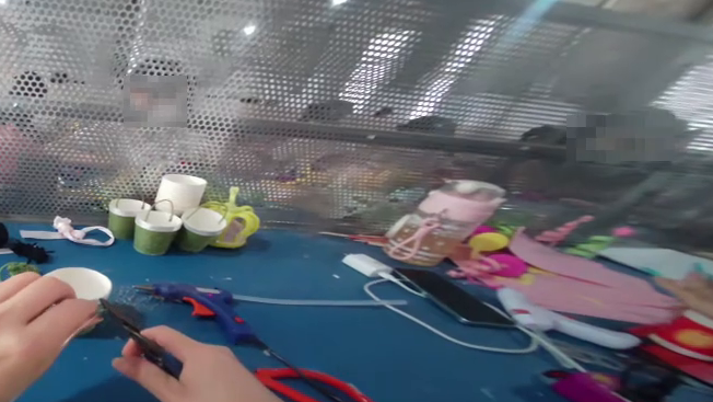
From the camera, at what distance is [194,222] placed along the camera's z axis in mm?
550

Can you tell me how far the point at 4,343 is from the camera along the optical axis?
9.9 centimetres

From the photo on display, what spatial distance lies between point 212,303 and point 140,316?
90 mm

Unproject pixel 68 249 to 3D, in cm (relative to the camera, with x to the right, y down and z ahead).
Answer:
(-35.1, 7.9, 42.0)

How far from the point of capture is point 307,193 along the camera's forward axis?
3.877 feet

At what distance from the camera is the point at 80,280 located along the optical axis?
27.2 centimetres

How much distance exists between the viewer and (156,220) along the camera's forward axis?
0.504 metres

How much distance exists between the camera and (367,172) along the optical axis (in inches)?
50.37

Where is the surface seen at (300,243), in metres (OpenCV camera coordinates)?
(-0.068, 0.101, 0.778)

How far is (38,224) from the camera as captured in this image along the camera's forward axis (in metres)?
0.459

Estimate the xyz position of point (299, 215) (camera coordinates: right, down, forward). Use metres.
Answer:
(-0.090, 0.038, 0.977)

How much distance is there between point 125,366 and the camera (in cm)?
18.8

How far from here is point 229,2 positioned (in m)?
8.997
